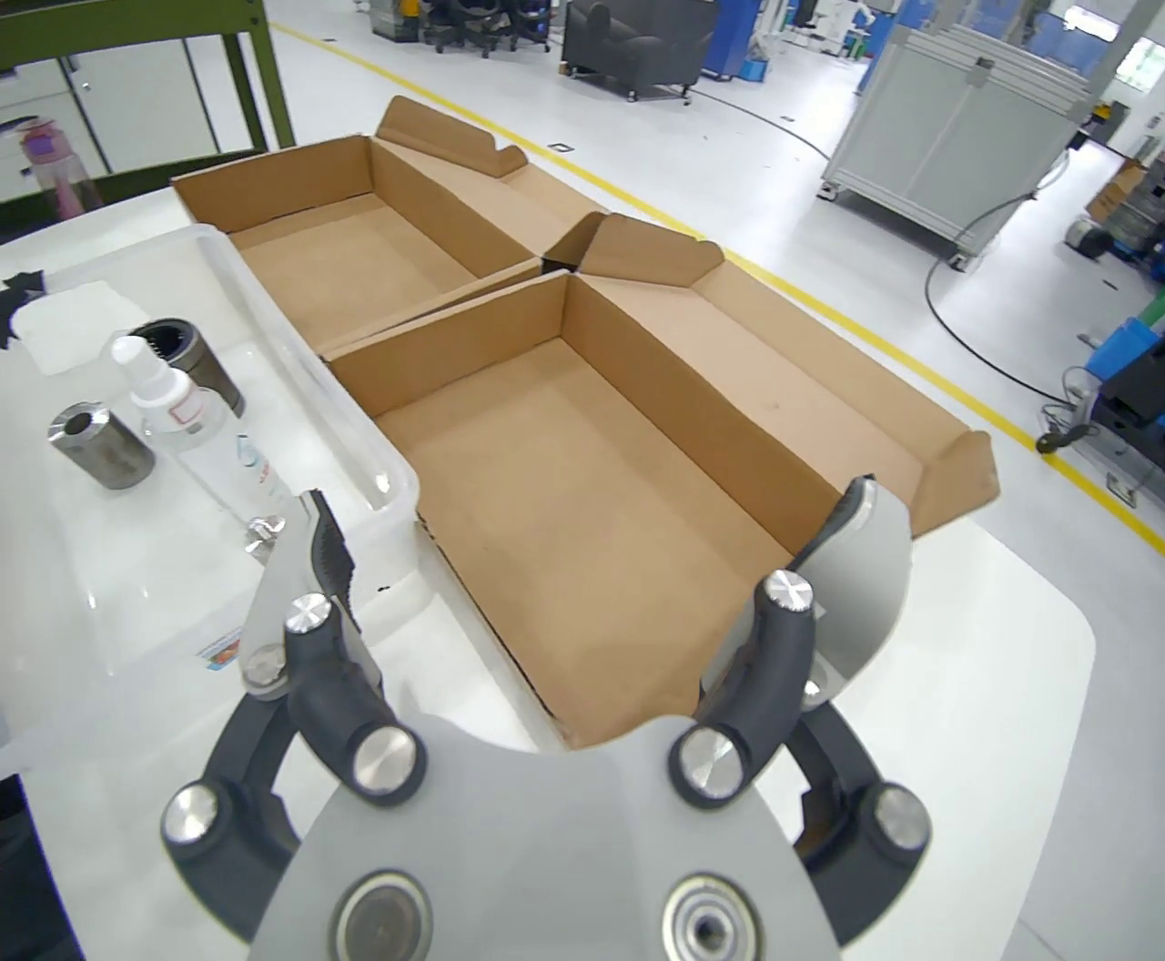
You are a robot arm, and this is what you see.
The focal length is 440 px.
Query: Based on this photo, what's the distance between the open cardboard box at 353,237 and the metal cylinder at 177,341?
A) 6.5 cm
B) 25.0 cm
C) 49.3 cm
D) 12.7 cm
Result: B
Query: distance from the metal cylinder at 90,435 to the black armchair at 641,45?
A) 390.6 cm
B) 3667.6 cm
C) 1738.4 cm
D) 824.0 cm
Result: A
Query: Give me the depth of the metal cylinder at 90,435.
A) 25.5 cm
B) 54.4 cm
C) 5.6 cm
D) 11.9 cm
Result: A
